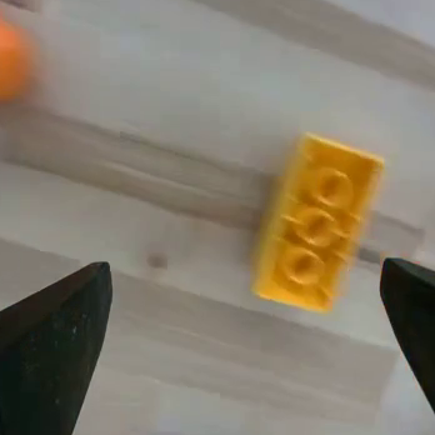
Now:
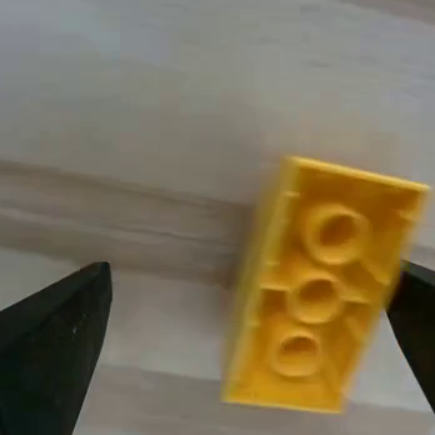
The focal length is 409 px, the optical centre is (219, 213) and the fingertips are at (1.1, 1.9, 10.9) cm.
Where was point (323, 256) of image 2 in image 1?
[324, 201]
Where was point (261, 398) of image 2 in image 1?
[277, 297]
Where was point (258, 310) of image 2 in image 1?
[280, 233]
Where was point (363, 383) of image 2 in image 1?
[344, 315]
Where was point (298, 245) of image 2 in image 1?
[308, 192]
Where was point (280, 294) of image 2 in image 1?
[294, 224]
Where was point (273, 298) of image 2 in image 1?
[290, 225]
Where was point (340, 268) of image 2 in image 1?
[334, 211]
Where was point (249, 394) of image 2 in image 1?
[269, 293]
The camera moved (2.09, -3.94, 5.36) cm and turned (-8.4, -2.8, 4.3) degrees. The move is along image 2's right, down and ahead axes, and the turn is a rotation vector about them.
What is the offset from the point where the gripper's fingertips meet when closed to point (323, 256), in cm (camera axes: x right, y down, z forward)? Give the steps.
In image 1: (324, 201)
Lens distortion: small
With the camera's turn undone = (324, 201) rotated by (8.4, 2.8, -4.3) degrees = (344, 131)
Parallax in y = 131 − 256 = -125 px
Pixels from centre = 131 − 213 = -82 px
Depth = (focal length × move down − pixels from centre × move ahead) / parallax = (409 × (-3.94) − (-82) × 5.36) / (-125) = (-1611.46 − (-439.52)) / (-125) = -1171.94 / (-125) = 9.4 cm
Right of the camera = (x − centre x) × depth / focal length = (323 − 219) × 9.4 / 409 = 2.4 cm
Down from the camera = (y − centre y) × depth / focal length = (256 − 213) × 9.4 / 409 = 1.0 cm
Offset = (right, down, depth) − fingertips = (2.4, 1.0, 9.4) − (1.1, 1.9, 10.9) = (1.3, -0.9, -1.5) cm
Would closing now pinch that exact spot? maybe
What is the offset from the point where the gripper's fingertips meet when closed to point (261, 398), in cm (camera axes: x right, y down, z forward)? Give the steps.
In image 1: (277, 297)
Lens distortion: small
With the camera's turn undone = (277, 297) rotated by (8.4, 2.8, -4.3) degrees = (300, 231)
Parallax in y = 231 − 398 = -167 px
Pixels from centre = 231 − 213 = 18 px
Depth = (focal length × move down − pixels from centre × move ahead) / parallax = (409 × (-3.94) − 18 × 5.36) / (-167) = (-1611.46 − 96.48) / (-167) = -1707.94 / (-167) = 10.2 cm
Right of the camera = (x − centre x) × depth / focal length = (261 − 219) × 10.2 / 409 = 1.0 cm
Down from the camera = (y − centre y) × depth / focal length = (398 − 213) × 10.2 / 409 = 4.6 cm
Offset = (right, down, depth) − fingertips = (1.0, 4.6, 10.2) − (1.1, 1.9, 10.9) = (-0.1, 2.7, -0.7) cm
Would closing now pinch that exact spot? no
